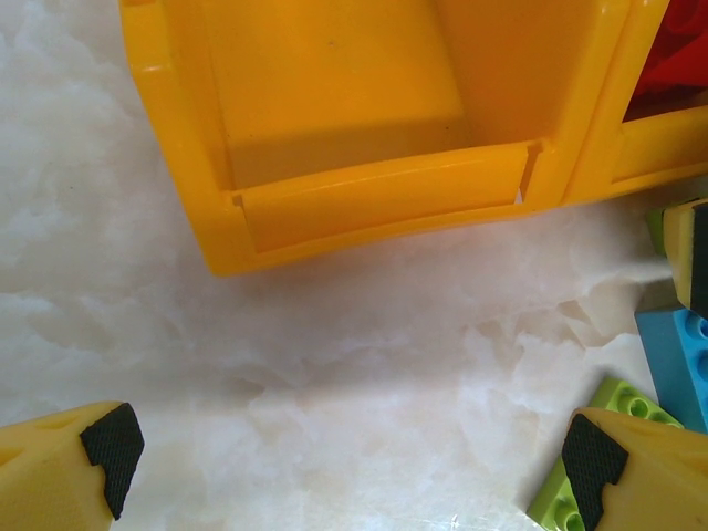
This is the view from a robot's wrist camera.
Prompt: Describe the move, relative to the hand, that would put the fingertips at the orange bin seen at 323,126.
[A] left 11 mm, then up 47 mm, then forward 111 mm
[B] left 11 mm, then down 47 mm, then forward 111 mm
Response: A

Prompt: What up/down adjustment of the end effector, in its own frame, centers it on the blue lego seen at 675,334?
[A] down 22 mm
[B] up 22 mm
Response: A

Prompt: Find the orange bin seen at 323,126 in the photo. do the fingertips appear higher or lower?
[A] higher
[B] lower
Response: B

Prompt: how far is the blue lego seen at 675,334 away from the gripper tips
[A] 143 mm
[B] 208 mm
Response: A

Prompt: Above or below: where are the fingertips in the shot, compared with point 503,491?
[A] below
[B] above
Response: B

